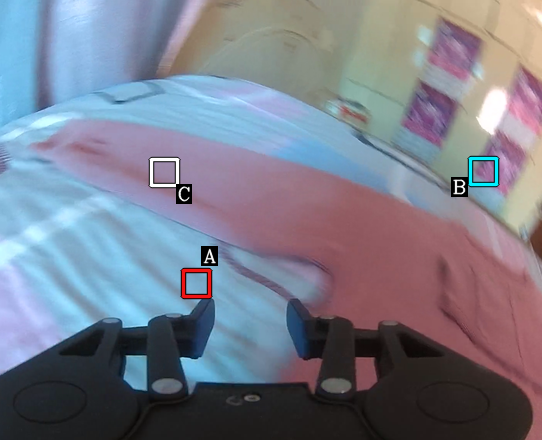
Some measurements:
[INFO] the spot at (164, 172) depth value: 30.5 centimeters
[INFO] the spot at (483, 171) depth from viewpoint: 194.2 centimeters
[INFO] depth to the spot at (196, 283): 21.5 centimeters
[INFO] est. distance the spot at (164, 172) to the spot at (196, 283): 15.1 centimeters
